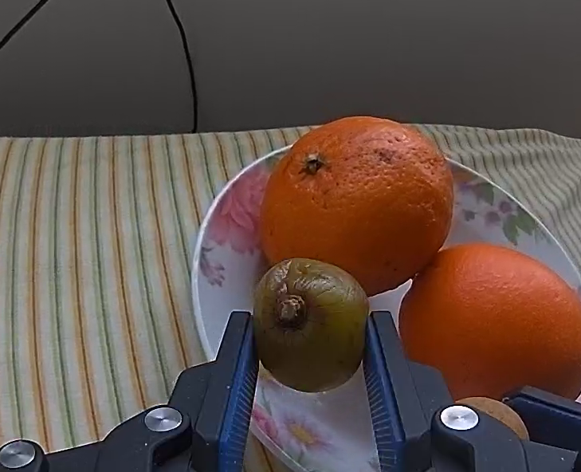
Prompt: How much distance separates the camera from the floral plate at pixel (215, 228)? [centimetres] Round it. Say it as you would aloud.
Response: Eighteen centimetres.

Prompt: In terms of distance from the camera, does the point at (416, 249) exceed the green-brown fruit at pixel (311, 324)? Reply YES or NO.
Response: YES.

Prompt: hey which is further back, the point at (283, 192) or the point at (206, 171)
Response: The point at (206, 171).

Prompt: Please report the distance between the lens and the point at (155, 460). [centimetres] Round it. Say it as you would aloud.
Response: Seven centimetres.

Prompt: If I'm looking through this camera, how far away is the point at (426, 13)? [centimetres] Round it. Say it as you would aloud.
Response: Forty-one centimetres.

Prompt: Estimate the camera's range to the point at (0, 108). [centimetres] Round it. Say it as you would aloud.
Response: Thirty-five centimetres.

